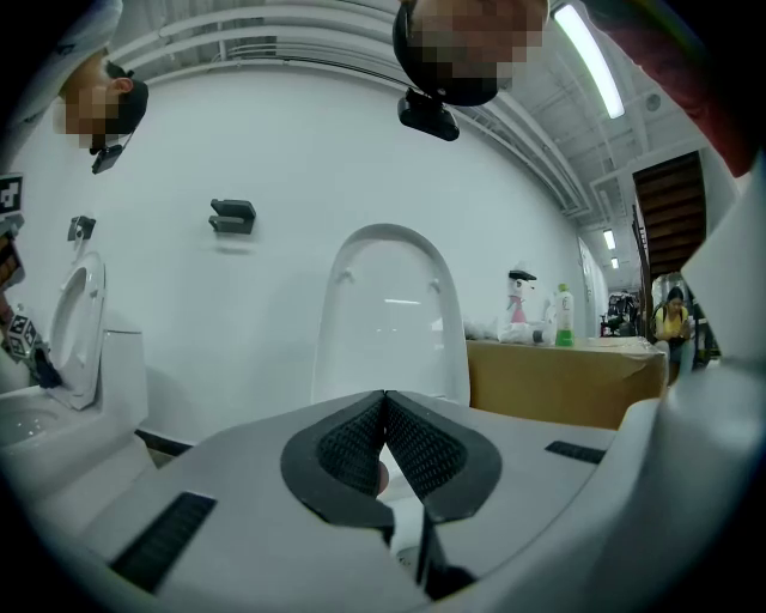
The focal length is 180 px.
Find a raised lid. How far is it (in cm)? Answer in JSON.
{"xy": [389, 311], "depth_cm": 49.3}
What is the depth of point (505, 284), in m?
1.22
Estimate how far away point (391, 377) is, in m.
0.45
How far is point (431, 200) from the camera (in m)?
1.01
